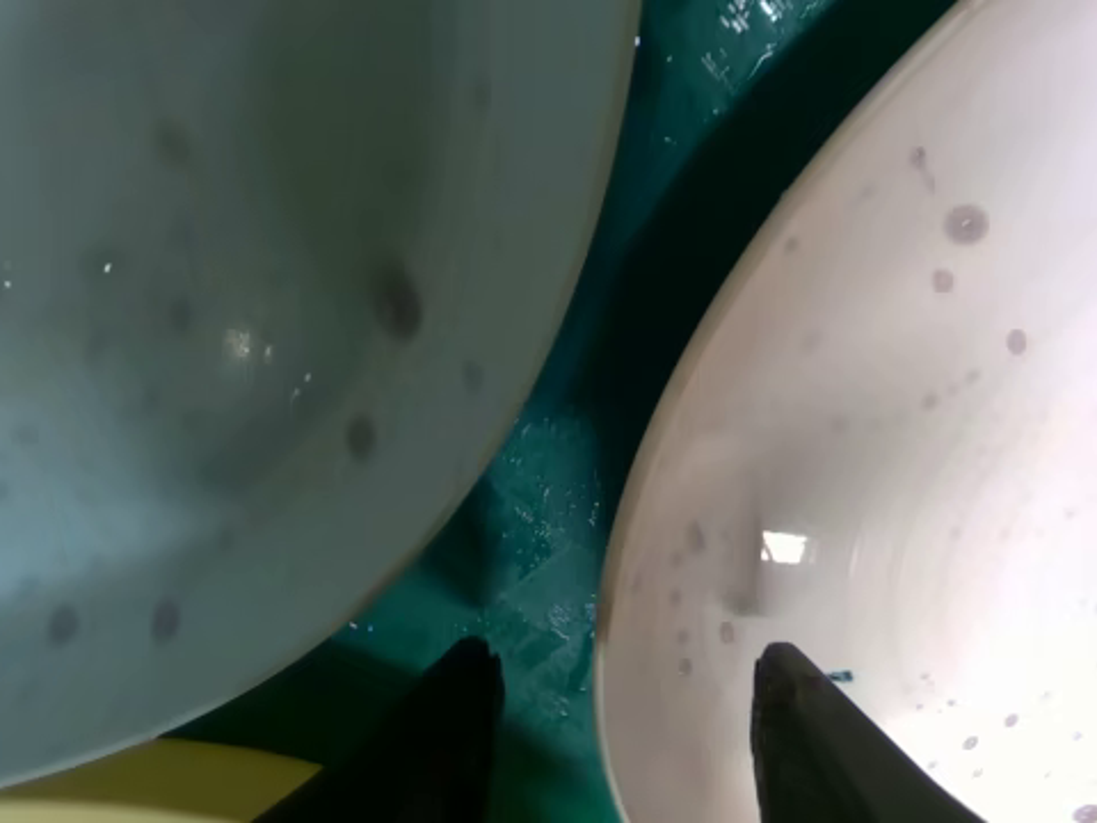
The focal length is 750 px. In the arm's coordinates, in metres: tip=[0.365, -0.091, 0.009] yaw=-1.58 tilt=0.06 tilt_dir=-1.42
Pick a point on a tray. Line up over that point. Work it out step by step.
Tray: at (581, 435)
Spot straight below the gripper: (618, 631)
Gap right in the picture ≈ -0.004 m
Gap up in the picture ≈ 0.028 m
Picture right, in the arm's axes = (cos(yaw), sin(yaw)) = (cos(-1.58), sin(-1.58)) = (-0.009, -1.000)
Picture up, in the arm's axes = (-sin(yaw), cos(yaw)) = (1.000, -0.009)
Move = gap right * picture right + gap up * picture up = -0.004 * (-0.009, -1.000) + 0.028 * (1.000, -0.009) = (0.028, 0.004) m
New position = tip + move = (0.365, -0.091) + (0.028, 0.004) = (0.393, -0.087) m
Length of the move = sqrt(0.028^2 + 0.004^2) = 0.028 m
Lined up before moving (within 0.02 m)? 0.028 >= 0.02, so no
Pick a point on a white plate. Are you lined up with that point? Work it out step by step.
White plate: at (1036, 412)
Spot straight below the gripper: (618, 631)
Gap right in the picture ≈ 0.057 m
Gap up in the picture ≈ 0.029 m
Picture right, in the arm's axes = (cos(yaw), sin(yaw)) = (cos(-1.58), sin(-1.58)) = (-0.009, -1.000)
Picture up, in the arm's axes = (-sin(yaw), cos(yaw)) = (1.000, -0.009)
Move = gap right * picture right + gap up * picture up = 0.057 * (-0.009, -1.000) + 0.029 * (1.000, -0.009) = (0.028, -0.057) m
New position = tip + move = (0.365, -0.091) + (0.028, -0.057) = (0.393, -0.148) m
Length of the move = sqrt(0.028^2 + (-0.057)^2) = 0.064 m
Lined up (within 0.02 m)? 0.064 >= 0.02, so no
